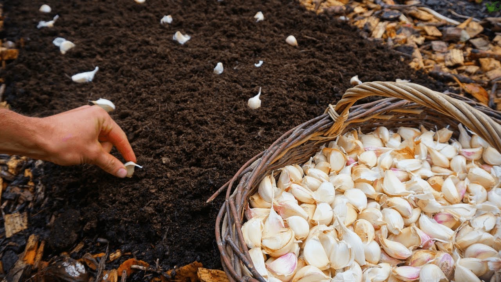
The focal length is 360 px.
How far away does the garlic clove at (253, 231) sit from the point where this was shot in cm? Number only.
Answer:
35.3
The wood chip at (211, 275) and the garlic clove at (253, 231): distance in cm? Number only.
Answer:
7.6
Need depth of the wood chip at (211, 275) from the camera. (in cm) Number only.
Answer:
38.2
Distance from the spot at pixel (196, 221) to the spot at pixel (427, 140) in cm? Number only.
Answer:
30.0
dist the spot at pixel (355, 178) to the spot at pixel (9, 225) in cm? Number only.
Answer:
44.4
